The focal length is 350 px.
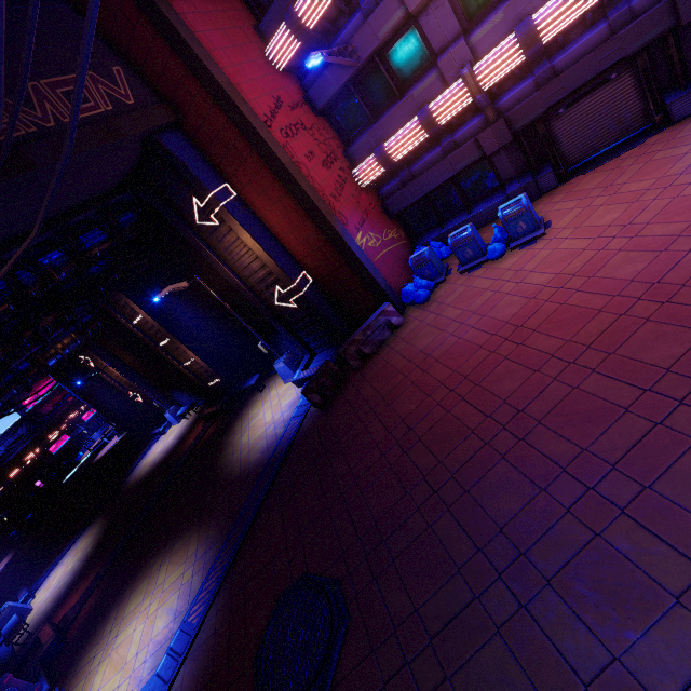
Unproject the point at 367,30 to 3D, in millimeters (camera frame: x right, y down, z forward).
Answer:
(685, -9736, 10688)

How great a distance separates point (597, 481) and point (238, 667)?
7.22 metres

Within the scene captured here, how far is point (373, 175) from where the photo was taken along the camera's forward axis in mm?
13117

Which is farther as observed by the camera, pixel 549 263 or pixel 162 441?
pixel 162 441

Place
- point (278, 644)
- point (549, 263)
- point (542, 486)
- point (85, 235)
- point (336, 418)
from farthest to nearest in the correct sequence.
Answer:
1. point (85, 235)
2. point (336, 418)
3. point (549, 263)
4. point (278, 644)
5. point (542, 486)

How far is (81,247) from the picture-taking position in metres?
10.7

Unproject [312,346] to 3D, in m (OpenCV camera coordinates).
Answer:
(-1.40, 0.02, 14.72)

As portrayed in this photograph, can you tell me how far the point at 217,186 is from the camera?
11172 mm

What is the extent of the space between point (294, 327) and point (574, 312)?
988 cm

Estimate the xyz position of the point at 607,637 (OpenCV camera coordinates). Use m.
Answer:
(2.85, 3.18, 3.76)

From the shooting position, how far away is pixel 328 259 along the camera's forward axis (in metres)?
12.3

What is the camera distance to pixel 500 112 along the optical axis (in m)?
11.2

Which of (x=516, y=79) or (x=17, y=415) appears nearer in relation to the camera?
(x=516, y=79)

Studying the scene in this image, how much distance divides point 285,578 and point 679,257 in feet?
33.4

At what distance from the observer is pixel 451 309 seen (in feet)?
35.2

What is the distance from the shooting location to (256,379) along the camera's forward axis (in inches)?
655

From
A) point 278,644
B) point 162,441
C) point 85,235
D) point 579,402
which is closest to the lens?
point 579,402

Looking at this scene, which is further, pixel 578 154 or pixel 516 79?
pixel 578 154

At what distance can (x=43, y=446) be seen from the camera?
43250 mm

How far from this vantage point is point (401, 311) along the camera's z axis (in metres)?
12.6

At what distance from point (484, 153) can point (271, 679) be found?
14917mm

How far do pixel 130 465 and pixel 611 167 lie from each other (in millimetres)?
30096

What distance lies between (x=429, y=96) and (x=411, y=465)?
11.5m
